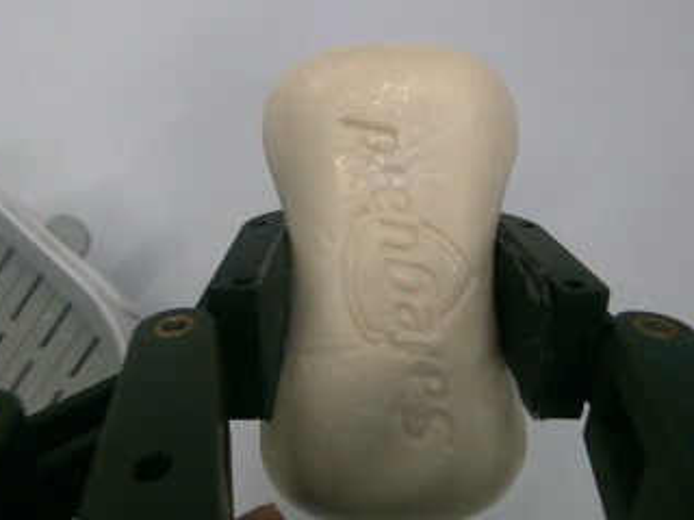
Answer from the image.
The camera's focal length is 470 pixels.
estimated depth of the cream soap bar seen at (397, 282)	0.090 metres
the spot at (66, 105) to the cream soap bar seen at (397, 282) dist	0.221 metres
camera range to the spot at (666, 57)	0.227 metres
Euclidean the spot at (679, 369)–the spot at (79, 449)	0.084 metres
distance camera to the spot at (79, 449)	0.066 metres
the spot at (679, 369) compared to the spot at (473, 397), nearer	The spot at (679, 369)
